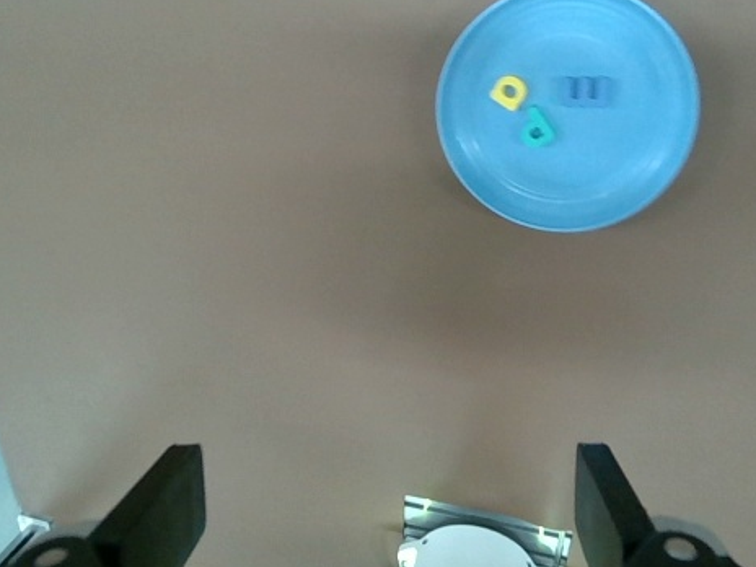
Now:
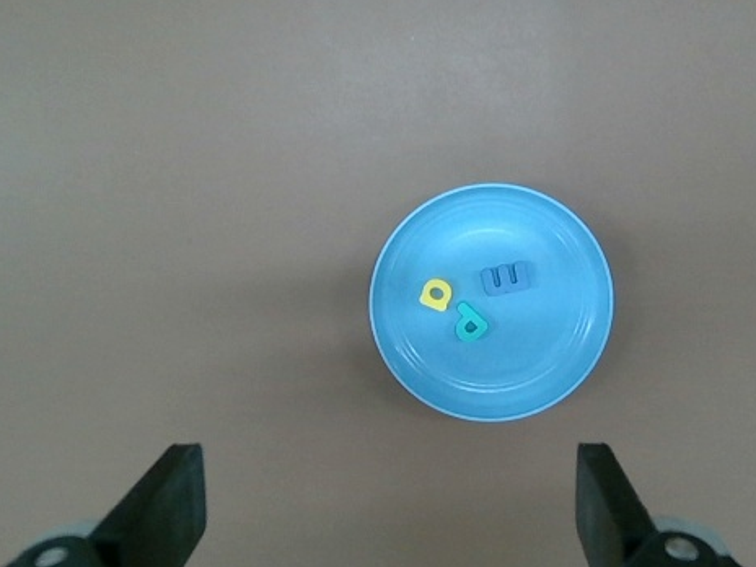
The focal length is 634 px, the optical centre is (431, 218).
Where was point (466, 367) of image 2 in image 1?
[523, 171]
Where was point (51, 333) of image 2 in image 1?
[139, 52]
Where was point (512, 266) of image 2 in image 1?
[594, 80]
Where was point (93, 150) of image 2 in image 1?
out of view
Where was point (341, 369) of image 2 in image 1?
[401, 144]
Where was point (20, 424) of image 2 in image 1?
[111, 130]
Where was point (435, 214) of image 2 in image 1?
[527, 5]
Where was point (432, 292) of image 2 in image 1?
[505, 89]
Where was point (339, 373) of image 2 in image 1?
[399, 149]
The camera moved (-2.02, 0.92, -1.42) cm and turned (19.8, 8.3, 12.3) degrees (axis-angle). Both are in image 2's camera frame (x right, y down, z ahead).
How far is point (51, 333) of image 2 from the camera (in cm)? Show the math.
In image 1: (139, 52)
Lens distortion: small
With the camera's turn undone = (139, 52) rotated by (-19.8, -8.3, -12.3) degrees = (16, 350)
Disparity in x = 16 − 51 = -35 px
Pixels from centre = 16 − 431 = -415 px
Depth = (focal length × move right − pixels from centre × move ahead) / disparity = (634 × (-2.02) − (-415) × (-1.42)) / (-35) = (-1280.68 − 589.3) / (-35) = -1869.98 / (-35) = 53.4 cm
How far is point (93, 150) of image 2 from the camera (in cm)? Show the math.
In image 1: out of view, so can't triangulate
Estimated depth ≈ 52.6 cm
